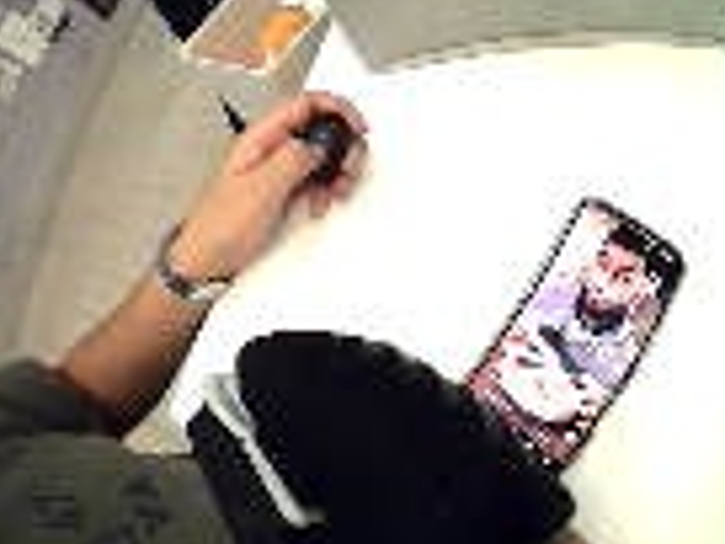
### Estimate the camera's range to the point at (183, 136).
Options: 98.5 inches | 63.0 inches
63.0 inches

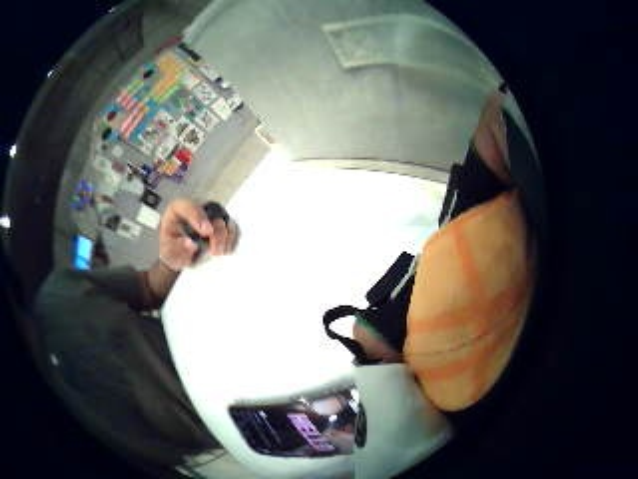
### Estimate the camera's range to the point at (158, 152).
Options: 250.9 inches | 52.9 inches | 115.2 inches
52.9 inches

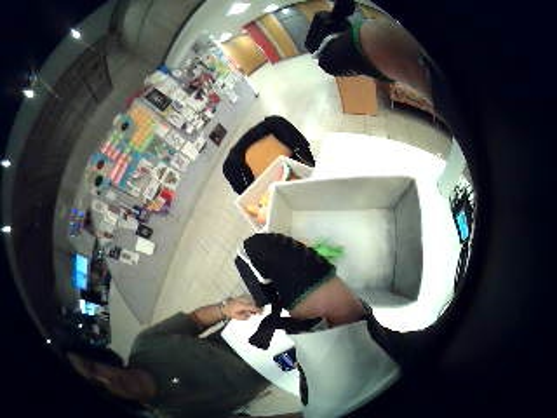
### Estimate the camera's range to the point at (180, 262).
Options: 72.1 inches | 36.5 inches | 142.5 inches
72.1 inches

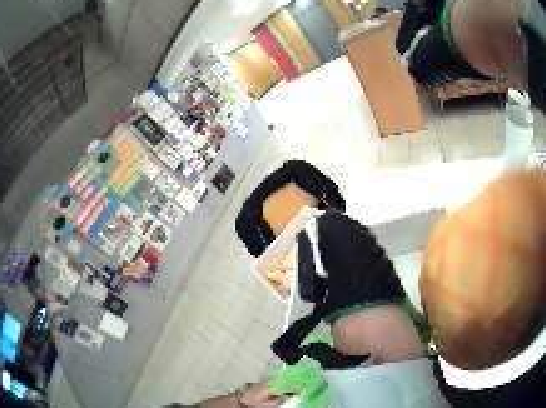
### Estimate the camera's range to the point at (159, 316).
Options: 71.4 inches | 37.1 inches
71.4 inches

